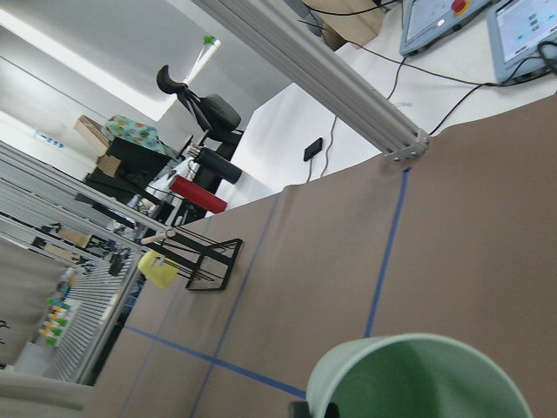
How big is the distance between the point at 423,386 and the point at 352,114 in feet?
1.45

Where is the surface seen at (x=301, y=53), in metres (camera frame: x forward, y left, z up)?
(0.514, -0.029, 0.197)

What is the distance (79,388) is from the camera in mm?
1868

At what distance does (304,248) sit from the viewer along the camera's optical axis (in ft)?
2.48

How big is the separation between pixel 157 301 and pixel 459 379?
125.1 centimetres

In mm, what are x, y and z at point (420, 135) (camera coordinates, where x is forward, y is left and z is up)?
(599, -212, 108)

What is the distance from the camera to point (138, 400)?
104.0 cm

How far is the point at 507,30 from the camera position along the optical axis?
0.71 meters

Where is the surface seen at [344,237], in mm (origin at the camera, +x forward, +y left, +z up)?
(674, -110, -50)

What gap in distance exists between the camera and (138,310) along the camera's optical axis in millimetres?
1443

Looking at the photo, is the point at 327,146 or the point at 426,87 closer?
the point at 426,87

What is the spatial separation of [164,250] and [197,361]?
0.34m

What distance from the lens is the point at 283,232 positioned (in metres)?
0.85

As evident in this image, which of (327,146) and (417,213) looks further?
(327,146)

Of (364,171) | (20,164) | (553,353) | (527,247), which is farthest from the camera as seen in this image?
(20,164)

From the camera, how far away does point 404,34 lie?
40.38 inches

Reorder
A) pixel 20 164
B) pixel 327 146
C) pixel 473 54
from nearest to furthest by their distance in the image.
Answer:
1. pixel 473 54
2. pixel 327 146
3. pixel 20 164

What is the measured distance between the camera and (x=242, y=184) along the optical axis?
1547 mm

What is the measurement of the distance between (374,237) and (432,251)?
0.11 meters

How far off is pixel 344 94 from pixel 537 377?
38.9 cm

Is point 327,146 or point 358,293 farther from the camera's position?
point 327,146

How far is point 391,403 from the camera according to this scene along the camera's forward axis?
21.6cm
